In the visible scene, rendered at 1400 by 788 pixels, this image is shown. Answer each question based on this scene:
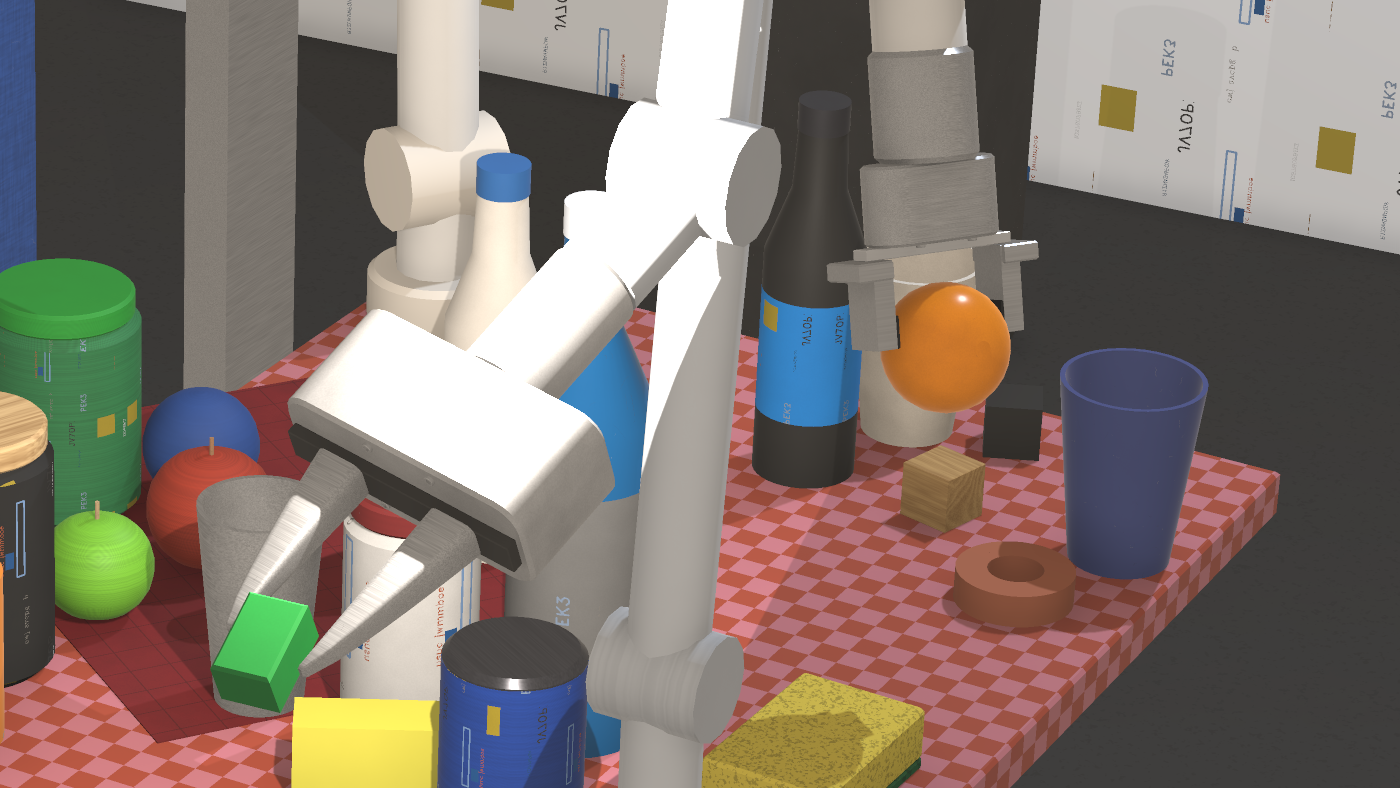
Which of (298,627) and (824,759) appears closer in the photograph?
(298,627)

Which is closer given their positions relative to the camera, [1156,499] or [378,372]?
[378,372]

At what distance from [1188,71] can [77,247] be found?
3.574ft

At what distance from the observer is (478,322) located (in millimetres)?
2912

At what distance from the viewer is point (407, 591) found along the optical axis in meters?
2.196

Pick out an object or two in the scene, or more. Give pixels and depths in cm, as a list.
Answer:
- bottle (809, 313): 302.8 cm

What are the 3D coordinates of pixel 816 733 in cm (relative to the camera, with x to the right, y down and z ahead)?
(6.0, 17.6, 274.0)

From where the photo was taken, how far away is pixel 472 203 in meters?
3.211

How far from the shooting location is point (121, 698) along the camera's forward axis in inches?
110.60

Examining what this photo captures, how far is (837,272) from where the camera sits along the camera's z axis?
2.719m

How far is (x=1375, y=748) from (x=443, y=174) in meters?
1.334

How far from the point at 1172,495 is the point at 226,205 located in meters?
1.402

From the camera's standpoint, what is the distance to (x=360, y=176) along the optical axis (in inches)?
204.88

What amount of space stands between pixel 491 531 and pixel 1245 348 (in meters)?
2.796

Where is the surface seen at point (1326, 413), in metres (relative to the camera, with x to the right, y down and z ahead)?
(0.569, 0.018, 4.815)

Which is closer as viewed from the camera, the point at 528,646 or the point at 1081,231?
the point at 528,646

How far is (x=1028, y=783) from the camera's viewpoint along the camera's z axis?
417.2 cm

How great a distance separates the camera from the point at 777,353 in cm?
304.7
